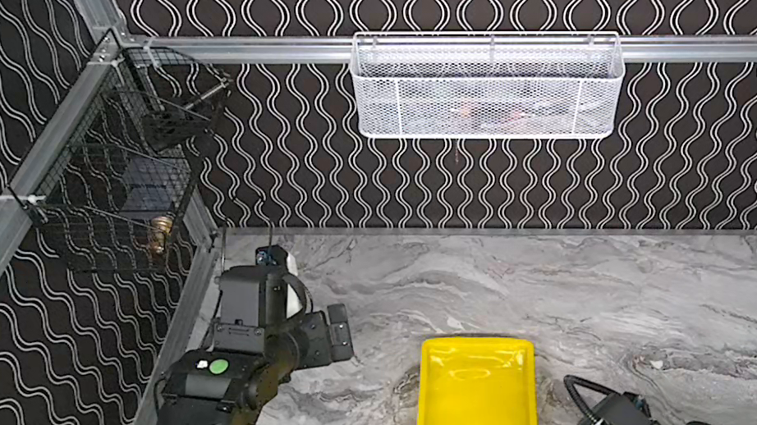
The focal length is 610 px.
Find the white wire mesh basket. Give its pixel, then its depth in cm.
(461, 75), 60.6 cm
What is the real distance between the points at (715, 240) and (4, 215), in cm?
115.0
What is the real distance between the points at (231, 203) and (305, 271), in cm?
21.7
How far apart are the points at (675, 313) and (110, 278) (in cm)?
94.9
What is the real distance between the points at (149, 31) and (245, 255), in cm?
41.8
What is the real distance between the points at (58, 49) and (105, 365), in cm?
45.3
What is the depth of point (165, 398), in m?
0.52
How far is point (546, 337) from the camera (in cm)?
107.3
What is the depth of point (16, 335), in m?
0.74
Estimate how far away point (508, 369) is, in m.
1.03
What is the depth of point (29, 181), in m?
0.74
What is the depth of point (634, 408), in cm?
66.9
